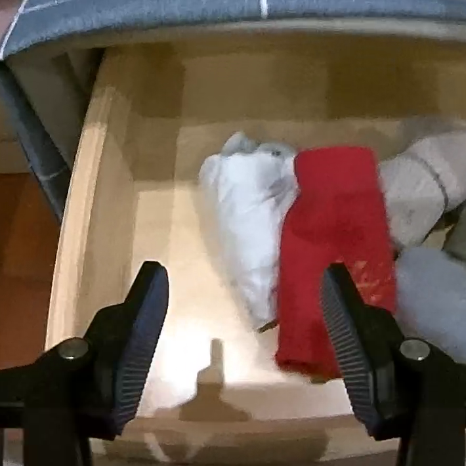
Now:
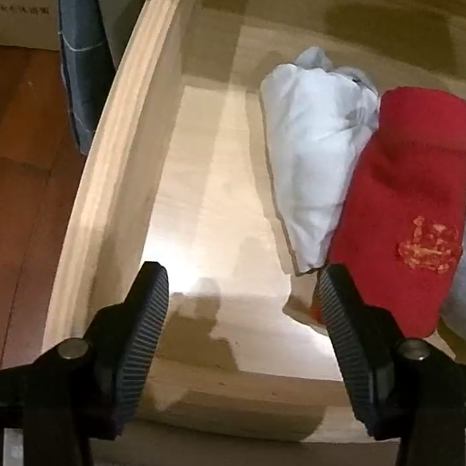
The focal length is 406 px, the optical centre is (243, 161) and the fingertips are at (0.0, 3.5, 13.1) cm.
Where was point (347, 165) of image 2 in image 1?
[275, 228]
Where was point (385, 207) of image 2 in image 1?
[309, 258]
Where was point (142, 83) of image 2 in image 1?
[85, 202]
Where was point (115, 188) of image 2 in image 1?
[77, 287]
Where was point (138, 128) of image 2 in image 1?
[88, 239]
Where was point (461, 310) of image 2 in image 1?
[414, 327]
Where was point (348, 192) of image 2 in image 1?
[280, 251]
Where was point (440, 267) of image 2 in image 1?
[372, 297]
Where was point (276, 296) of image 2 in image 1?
[244, 351]
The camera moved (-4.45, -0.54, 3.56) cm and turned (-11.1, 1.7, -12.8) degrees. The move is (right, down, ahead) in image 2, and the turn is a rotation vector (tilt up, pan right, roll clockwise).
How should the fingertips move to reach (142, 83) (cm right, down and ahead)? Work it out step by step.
In image 1: (85, 202)
Lens distortion: too large to triangulate
Depth by eye ≈ 16.0 cm
Right of the camera ≈ -4.1 cm
Down from the camera ≈ -3.2 cm
Offset = (right, down, depth) - fingertips = (-4.1, -3.2, 16.0) - (0.0, 3.5, 13.1) = (-4.1, -6.7, 2.9) cm
If I closed now, would that point be between the fingertips? no
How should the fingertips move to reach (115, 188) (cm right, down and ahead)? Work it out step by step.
In image 1: (77, 287)
Lens distortion: too large to triangulate
Depth by eye ≈ 14.5 cm
Right of the camera ≈ -4.8 cm
Down from the camera ≈ 1.0 cm
Offset = (right, down, depth) - fingertips = (-4.8, 1.0, 14.5) - (0.0, 3.5, 13.1) = (-4.8, -2.5, 1.4) cm
If I closed now, would that point be between the fingertips? no
